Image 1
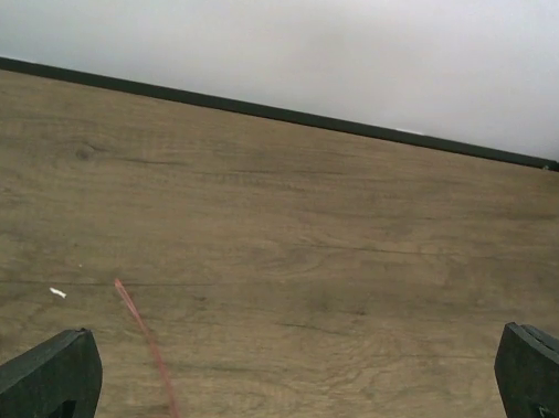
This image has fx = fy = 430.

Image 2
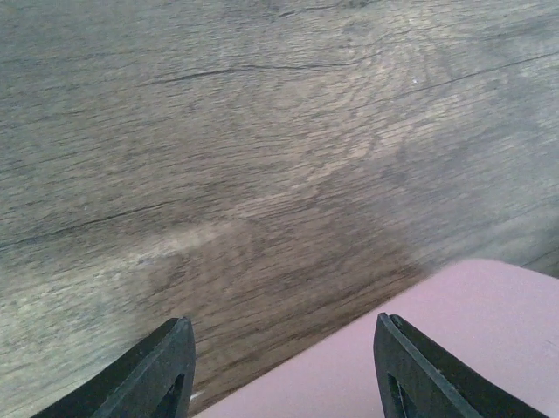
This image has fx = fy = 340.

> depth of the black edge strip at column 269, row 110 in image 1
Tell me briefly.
It's 57.6 cm away.
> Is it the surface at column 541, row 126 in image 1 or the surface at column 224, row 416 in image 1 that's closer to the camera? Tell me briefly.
the surface at column 224, row 416 in image 1
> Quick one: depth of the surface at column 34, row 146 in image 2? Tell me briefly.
Looks like 11.7 cm.
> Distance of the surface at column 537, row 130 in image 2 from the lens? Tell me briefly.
Close to 19.1 cm.
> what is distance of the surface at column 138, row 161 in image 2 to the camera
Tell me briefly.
The camera is 12.8 cm from the surface at column 138, row 161 in image 2.
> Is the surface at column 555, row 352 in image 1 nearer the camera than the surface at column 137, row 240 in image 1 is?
yep
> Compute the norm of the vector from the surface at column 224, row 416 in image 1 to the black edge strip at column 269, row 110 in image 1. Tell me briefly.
I get 37.1 cm.
